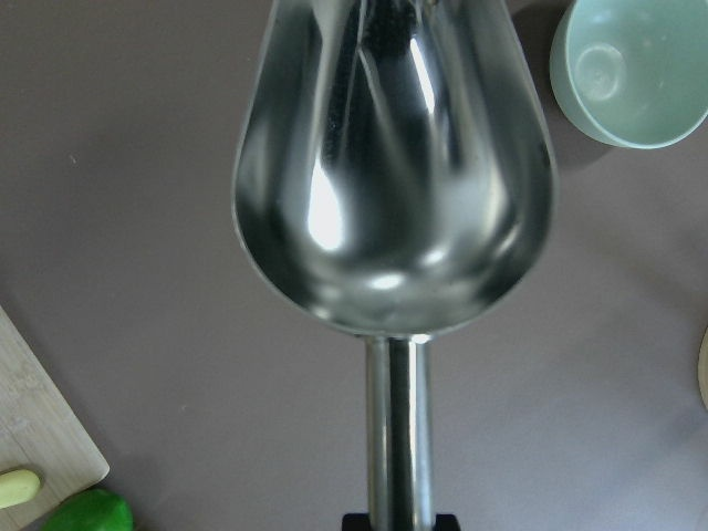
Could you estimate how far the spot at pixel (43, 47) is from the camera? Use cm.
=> I'd say 34.2cm.
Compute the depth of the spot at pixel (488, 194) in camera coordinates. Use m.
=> Looks like 0.119m.
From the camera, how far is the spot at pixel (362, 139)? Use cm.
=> Roughly 11.1cm from the viewpoint.
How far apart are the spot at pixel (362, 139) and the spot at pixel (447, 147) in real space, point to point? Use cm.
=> Roughly 1.9cm in a straight line.
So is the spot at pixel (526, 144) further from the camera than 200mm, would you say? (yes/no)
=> No.
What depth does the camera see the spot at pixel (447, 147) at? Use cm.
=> Maybe 11.3cm.
